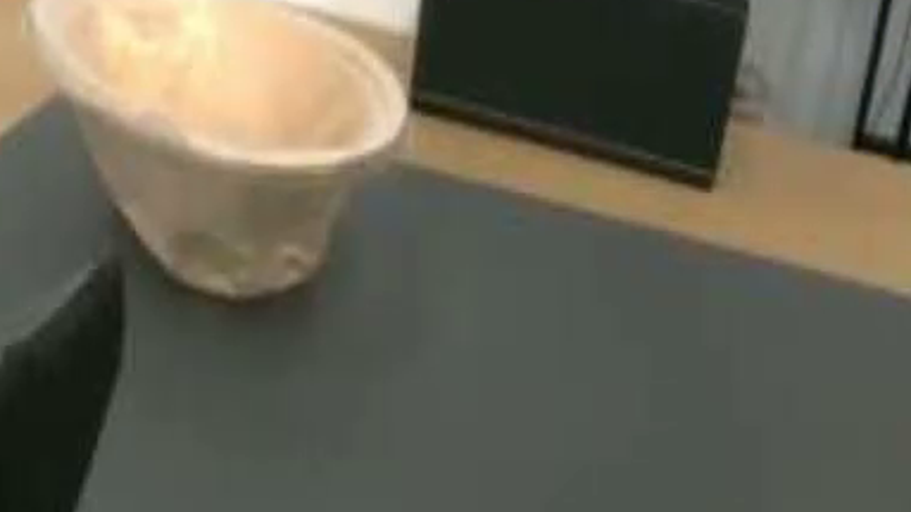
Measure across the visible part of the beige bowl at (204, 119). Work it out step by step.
Physical span ≈ 14.8 cm
Edge pixels: (28, 9), (340, 205)
Span in pixels = √((340 - 28)² + (205 - 9)²) = 368 px
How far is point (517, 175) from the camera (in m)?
0.669
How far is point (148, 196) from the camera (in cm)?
44.7
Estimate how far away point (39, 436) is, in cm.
11.3
